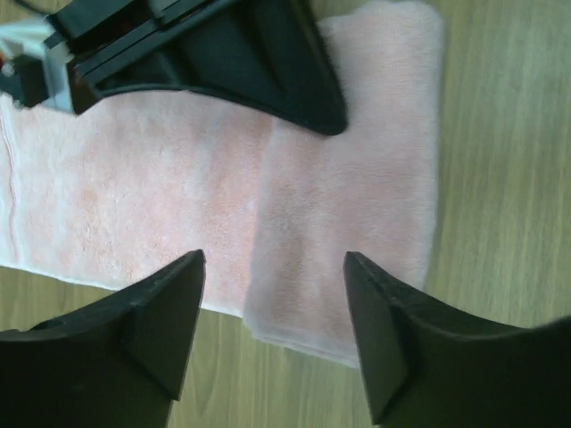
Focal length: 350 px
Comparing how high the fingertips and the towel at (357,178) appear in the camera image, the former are lower.
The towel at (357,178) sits 69 millimetres from the gripper's fingertips.
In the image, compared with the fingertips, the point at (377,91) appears higher.
